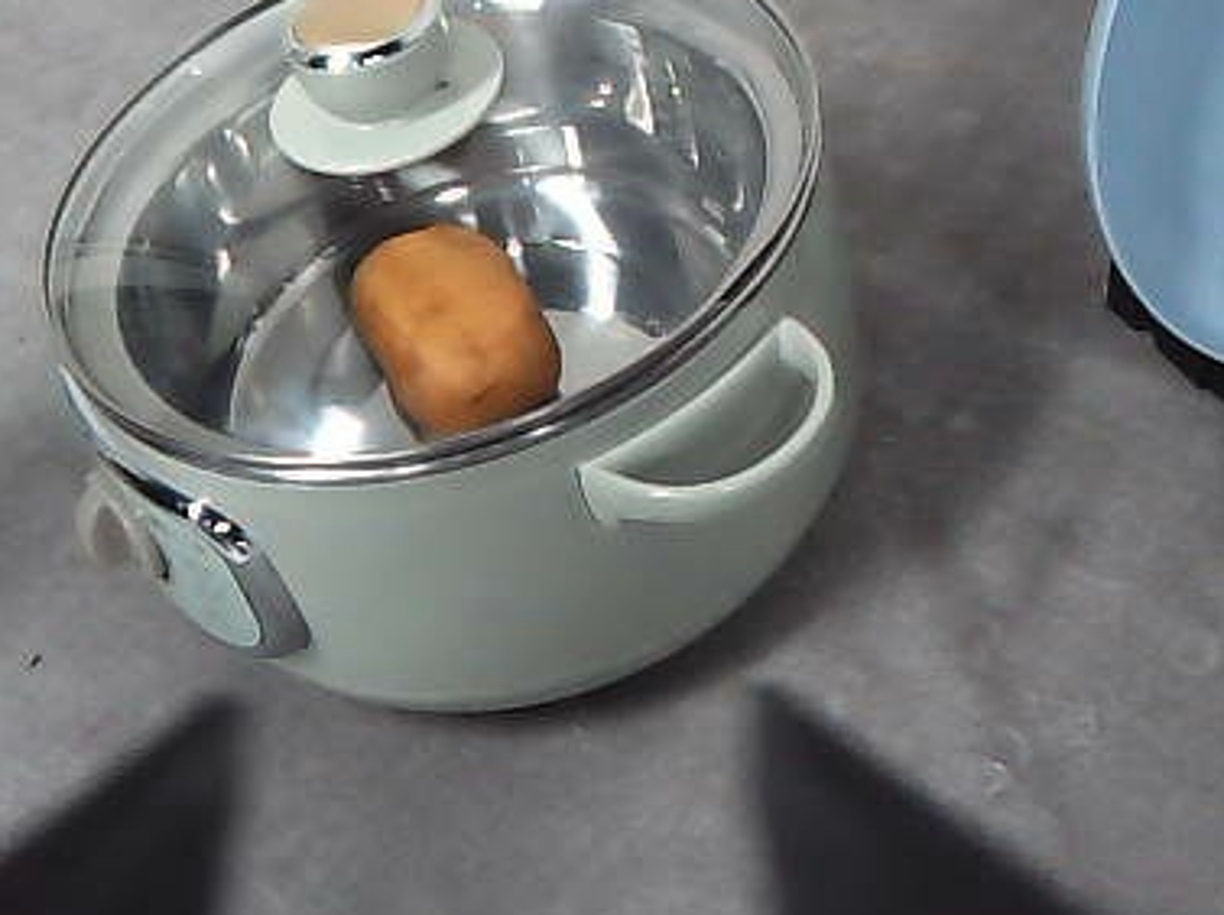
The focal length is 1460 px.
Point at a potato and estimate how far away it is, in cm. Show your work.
Pixel: (449, 322)
Edge pixels: (378, 364), (526, 290)
Span in pixels = sqrt((526 - 378)**2 + (364 - 290)**2) = 165 px
True span ~ 5.4 cm
Depth = focal length * true span / span in pixels = 1460 * 5.4 / 165 = 47.8 cm
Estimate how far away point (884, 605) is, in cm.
46.3
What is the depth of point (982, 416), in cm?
50.3
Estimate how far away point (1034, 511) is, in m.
0.473
